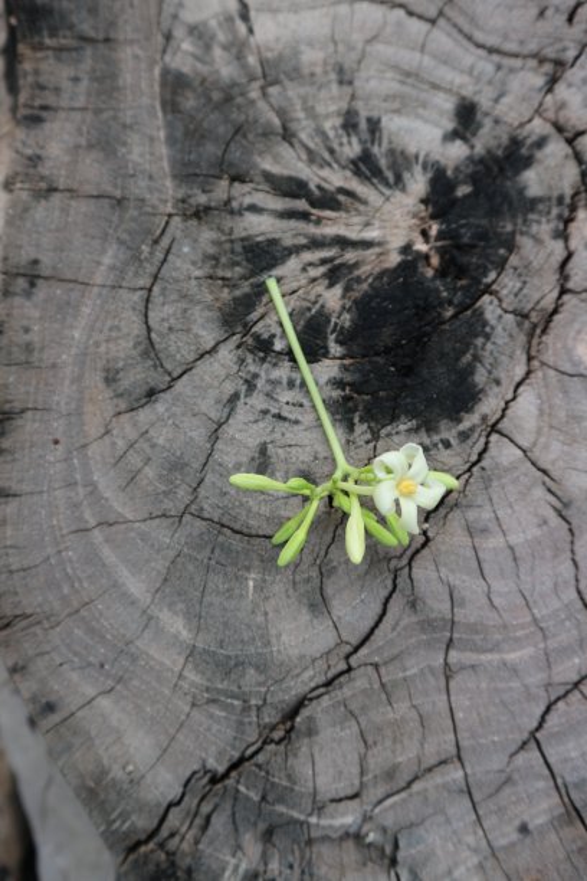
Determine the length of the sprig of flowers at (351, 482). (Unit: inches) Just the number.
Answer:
3.8
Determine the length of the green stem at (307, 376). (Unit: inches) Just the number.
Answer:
2.9
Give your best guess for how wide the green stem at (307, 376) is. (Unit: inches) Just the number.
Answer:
0.1
